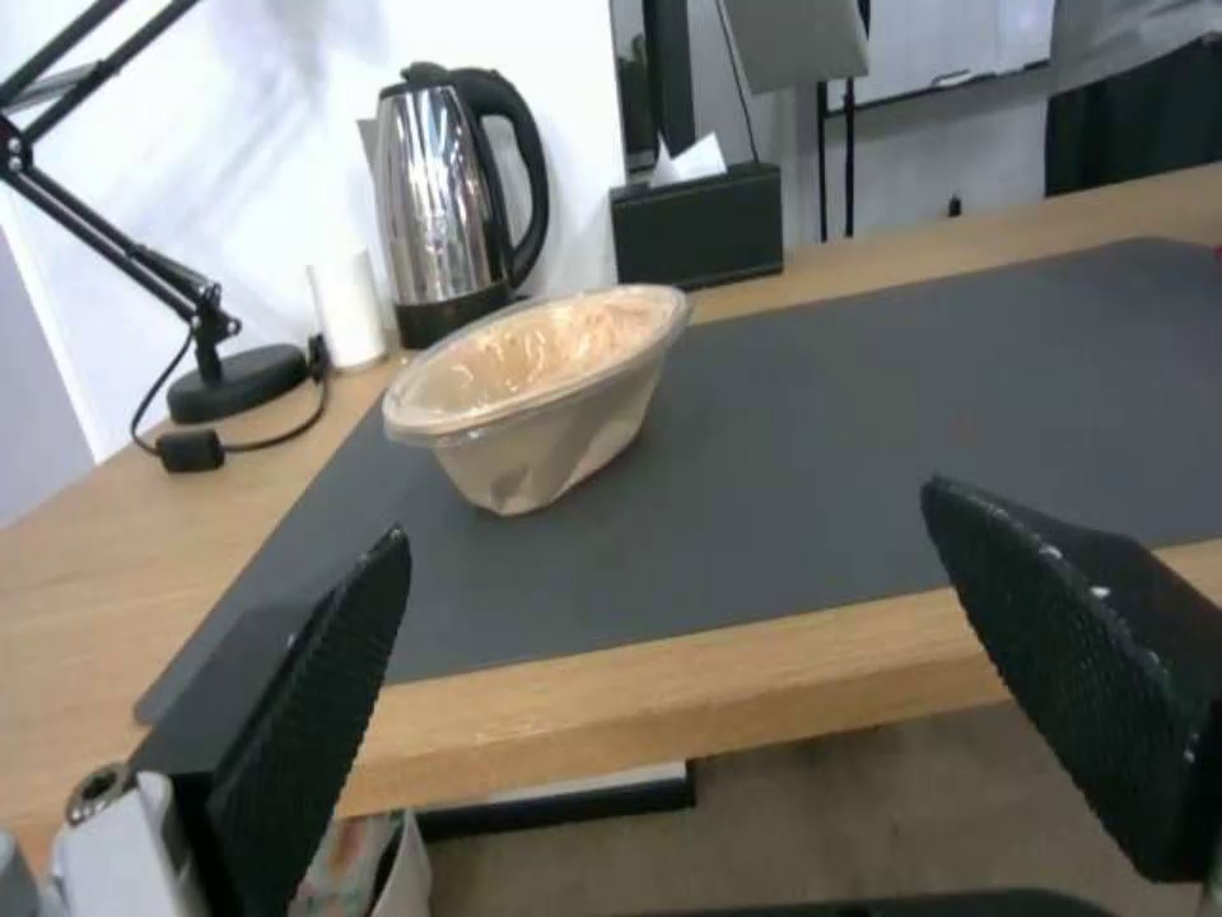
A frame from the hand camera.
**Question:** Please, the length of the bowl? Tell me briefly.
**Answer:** Best guess, 0.183 metres.

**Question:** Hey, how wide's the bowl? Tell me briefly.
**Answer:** Just about 0.125 metres.

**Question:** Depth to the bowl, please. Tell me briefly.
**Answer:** Looks like 0.305 metres.

